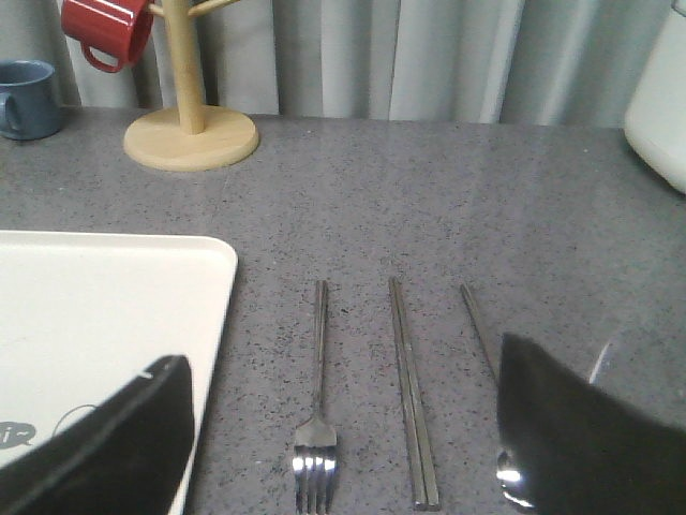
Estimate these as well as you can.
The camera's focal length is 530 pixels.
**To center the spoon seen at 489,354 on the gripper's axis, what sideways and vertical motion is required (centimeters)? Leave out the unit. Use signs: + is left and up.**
-10.0, -13.1

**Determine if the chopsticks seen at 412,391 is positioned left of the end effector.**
no

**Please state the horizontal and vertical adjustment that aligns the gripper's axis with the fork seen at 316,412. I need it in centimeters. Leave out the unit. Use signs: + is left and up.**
+1.8, -13.8

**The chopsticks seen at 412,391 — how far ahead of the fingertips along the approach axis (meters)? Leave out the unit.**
0.189

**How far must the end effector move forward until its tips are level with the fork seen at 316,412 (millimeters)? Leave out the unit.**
169

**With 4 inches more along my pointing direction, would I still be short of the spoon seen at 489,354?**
yes

